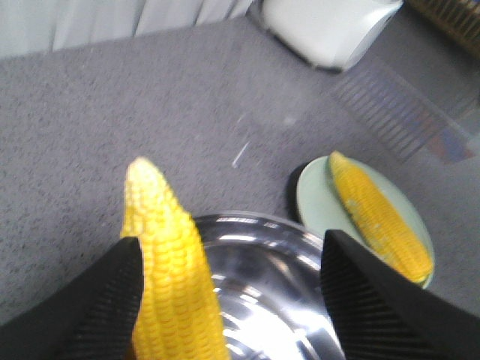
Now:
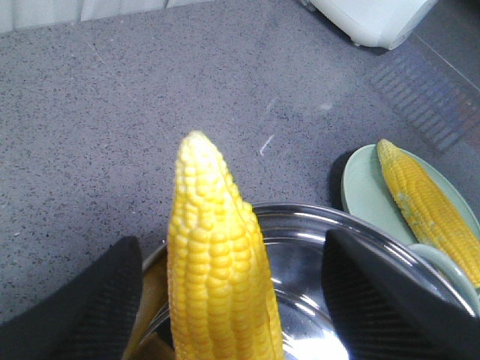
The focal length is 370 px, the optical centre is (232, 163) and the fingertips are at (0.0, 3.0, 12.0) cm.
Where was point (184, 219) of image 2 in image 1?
[132, 227]
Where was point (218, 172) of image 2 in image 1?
[158, 189]
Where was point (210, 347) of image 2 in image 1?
[156, 328]
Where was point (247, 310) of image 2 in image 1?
[185, 296]
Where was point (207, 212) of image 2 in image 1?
[150, 221]
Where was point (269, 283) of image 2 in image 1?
[206, 276]
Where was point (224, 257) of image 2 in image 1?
[164, 255]
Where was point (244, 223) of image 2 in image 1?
[181, 228]
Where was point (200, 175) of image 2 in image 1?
[143, 192]
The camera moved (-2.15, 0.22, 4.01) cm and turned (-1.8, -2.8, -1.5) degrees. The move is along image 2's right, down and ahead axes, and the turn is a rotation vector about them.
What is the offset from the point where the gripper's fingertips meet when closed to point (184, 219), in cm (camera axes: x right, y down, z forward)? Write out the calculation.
In image 1: (132, 227)
Lens distortion: small
Corrected for the turn = (132, 227) rotated by (1.8, 2.8, 1.5) degrees = (150, 212)
Disparity in x = 150 − 184 = -34 px
Pixels from centre = 150 − 232 = -82 px
Depth = (focal length × move right − pixels from centre × move ahead) / disparity = (370 × (-2.15) − (-82) × 4.01) / (-34) = (-795.5 − (-328.82)) / (-34) = -466.68 / (-34) = 13.7 cm
Right of the camera = (x − centre x) × depth / focal length = (184 − 232) × 13.7 / 370 = -1.8 cm
Down from the camera = (y − centre y) × depth / focal length = (219 − 163) × 13.7 / 370 = 2.1 cm
Offset = (right, down, depth) − fingertips = (-1.8, 2.1, 13.7) − (0.0, 3.0, 12.0) = (-1.8, -0.9, 1.7) cm
Would closing now pinch that exact spot? no
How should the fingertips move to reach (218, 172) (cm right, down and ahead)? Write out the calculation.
In image 1: (158, 189)
Lens distortion: small
Corrected for the turn = (158, 189) rotated by (1.8, 2.8, 1.5) degrees = (176, 175)
Disparity in x = 176 − 218 = -42 px
Pixels from centre = 176 − 232 = -56 px
Depth = (focal length × move right − pixels from centre × move ahead) / disparity = (370 × (-2.15) − (-56) × 4.01) / (-42) = (-795.5 − (-224.56)) / (-42) = -570.94 / (-42) = 13.6 cm
Right of the camera = (x − centre x) × depth / focal length = (218 − 232) × 13.6 / 370 = -0.5 cm
Down from the camera = (y − centre y) × depth / focal length = (172 − 163) × 13.6 / 370 = 0.3 cm
Offset = (right, down, depth) − fingertips = (-0.5, 0.3, 13.6) − (0.0, 3.0, 12.0) = (-0.5, -2.7, 1.6) cm
Would closing now pinch that exact spot? no
